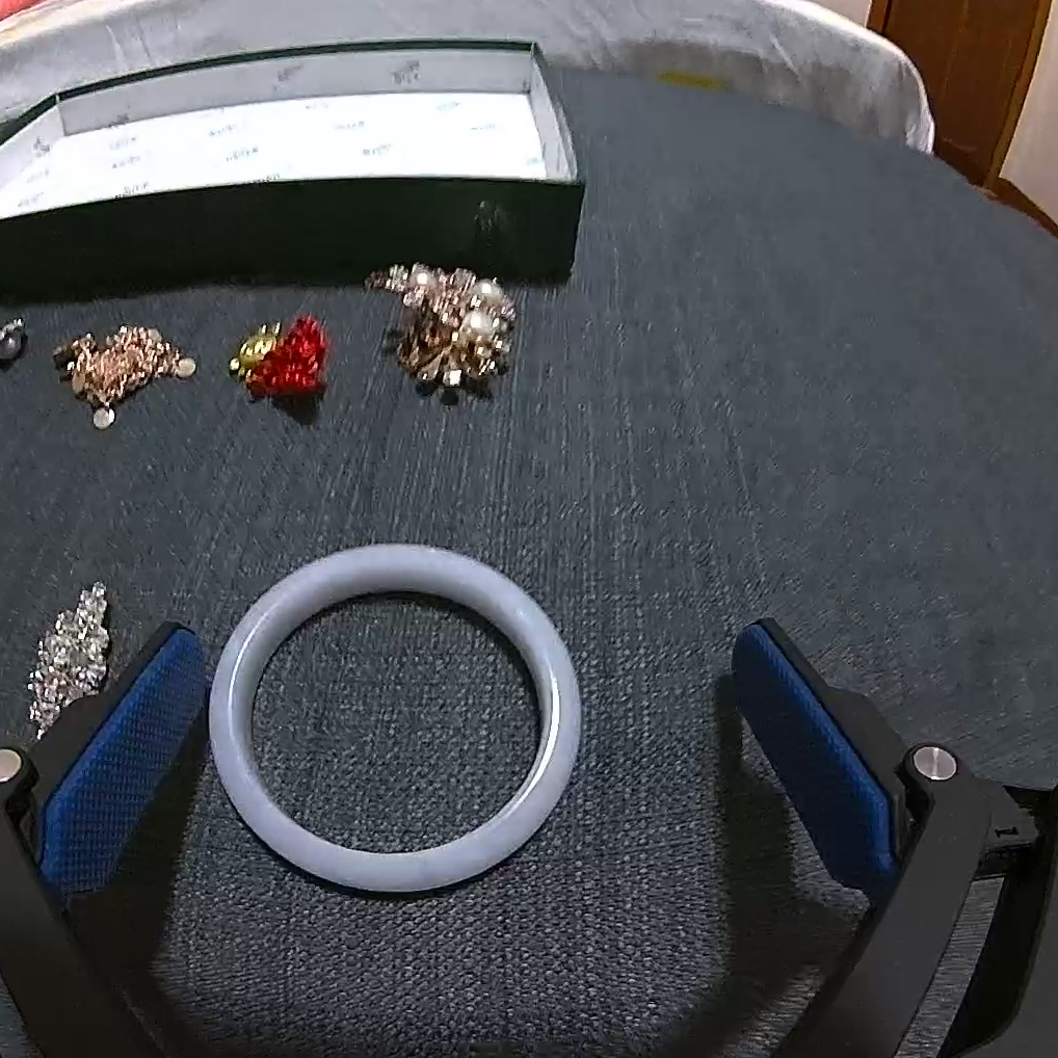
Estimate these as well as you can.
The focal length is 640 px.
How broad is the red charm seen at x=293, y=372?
2 centimeters
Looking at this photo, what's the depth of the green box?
19 centimeters
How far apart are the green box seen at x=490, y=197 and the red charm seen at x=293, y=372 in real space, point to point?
8 centimeters
